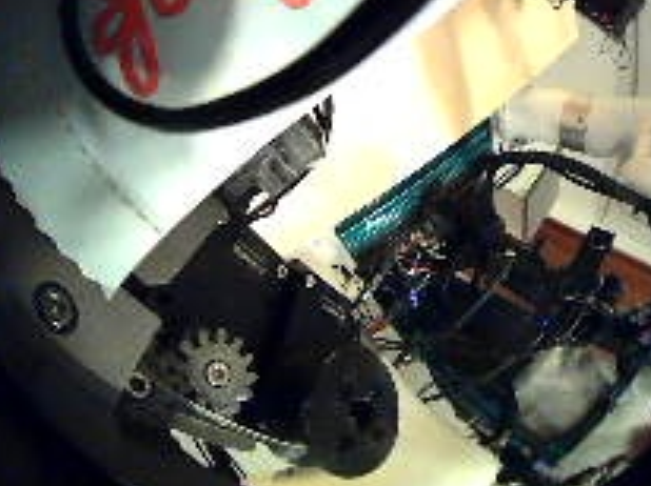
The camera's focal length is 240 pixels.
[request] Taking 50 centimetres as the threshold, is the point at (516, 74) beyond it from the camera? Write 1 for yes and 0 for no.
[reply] 0
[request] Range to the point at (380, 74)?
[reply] Roughly 16.9 centimetres.
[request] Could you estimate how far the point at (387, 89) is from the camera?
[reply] The depth is 18.1 centimetres.
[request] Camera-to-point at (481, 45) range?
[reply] 17.7 centimetres.
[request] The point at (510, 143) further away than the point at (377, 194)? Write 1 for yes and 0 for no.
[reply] 1
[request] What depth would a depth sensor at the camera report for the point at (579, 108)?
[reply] Maybe 18.3 centimetres.
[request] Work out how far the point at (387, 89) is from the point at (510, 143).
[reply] It's about 33.4 centimetres.
